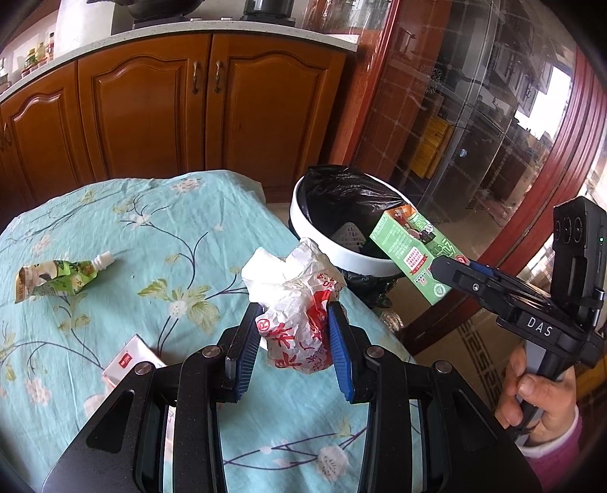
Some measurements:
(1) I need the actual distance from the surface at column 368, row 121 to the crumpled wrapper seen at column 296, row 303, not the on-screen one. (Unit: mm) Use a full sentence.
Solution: A straight line from the surface at column 368, row 121 to the crumpled wrapper seen at column 296, row 303 would be 775 mm long.
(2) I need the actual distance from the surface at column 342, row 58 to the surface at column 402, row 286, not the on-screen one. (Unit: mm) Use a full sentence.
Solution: A straight line from the surface at column 342, row 58 to the surface at column 402, row 286 would be 895 mm long.
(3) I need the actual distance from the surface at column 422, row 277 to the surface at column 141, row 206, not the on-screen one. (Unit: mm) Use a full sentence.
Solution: A straight line from the surface at column 422, row 277 to the surface at column 141, row 206 would be 349 mm long.
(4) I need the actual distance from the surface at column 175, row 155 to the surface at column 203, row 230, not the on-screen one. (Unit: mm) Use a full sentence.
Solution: A straight line from the surface at column 175, row 155 to the surface at column 203, row 230 would be 619 mm long.
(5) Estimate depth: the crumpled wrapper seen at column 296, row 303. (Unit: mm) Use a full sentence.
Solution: From where the picture was taken, the crumpled wrapper seen at column 296, row 303 is about 105 mm away.
